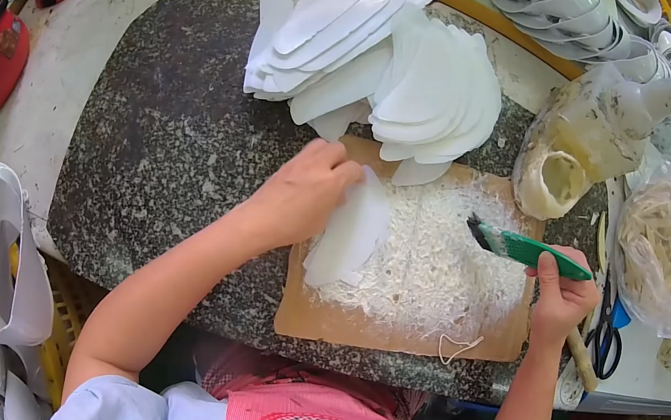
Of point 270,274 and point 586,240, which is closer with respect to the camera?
point 270,274

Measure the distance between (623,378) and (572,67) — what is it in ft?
1.824

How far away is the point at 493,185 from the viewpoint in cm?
36.6

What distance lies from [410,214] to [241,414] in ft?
0.819

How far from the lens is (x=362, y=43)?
11.94 inches

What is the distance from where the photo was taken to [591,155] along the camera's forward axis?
0.312 metres

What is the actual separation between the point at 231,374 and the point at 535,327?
1.173 feet

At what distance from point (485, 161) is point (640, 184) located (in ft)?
0.967

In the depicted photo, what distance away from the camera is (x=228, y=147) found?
343 millimetres

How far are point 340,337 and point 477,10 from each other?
1.577 ft

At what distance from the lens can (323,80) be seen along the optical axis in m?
0.315

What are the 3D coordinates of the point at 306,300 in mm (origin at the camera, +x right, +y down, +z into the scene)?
(-29, 89, 331)

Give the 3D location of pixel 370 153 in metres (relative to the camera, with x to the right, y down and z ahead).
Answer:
(0.036, -0.059, 0.353)

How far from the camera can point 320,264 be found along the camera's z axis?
33.4 centimetres

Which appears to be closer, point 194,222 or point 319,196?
point 319,196

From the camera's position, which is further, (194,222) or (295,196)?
(194,222)

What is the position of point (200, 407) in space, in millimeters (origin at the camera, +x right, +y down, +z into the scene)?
(-109, 148, 218)

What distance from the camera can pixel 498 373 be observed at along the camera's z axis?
354 mm

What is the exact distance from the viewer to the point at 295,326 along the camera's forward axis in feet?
1.080

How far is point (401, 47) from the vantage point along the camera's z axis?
0.308 meters

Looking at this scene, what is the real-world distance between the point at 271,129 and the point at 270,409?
10.57 inches
